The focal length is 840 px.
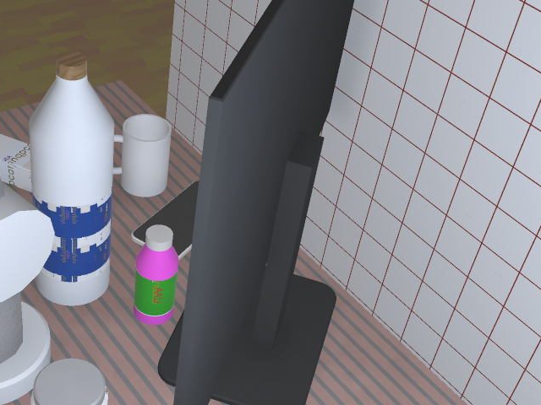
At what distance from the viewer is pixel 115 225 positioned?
1114mm

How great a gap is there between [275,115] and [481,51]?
1.214ft

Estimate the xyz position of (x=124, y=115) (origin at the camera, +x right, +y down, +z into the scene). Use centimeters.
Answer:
(-22.7, -13.6, 131.1)

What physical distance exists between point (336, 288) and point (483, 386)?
9.00 inches

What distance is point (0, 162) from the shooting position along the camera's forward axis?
112.8cm

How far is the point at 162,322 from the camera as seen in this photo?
0.995 metres

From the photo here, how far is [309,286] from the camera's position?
1.065 m

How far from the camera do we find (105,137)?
86.9 centimetres

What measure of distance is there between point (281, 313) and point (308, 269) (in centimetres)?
16.0

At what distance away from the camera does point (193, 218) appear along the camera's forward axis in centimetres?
113.6

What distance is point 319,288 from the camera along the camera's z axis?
1.064m

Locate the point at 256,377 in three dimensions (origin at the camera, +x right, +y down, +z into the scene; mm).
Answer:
(-16, 196, 942)

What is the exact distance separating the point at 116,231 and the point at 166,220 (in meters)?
0.068

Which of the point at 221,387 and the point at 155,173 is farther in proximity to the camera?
the point at 155,173

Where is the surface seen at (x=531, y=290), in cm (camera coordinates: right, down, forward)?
(30.1, 10.2, 98.0)

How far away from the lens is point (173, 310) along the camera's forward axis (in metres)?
1.015

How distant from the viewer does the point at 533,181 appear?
0.928m

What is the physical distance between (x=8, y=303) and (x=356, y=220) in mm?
527

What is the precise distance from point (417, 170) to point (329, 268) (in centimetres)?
27.2
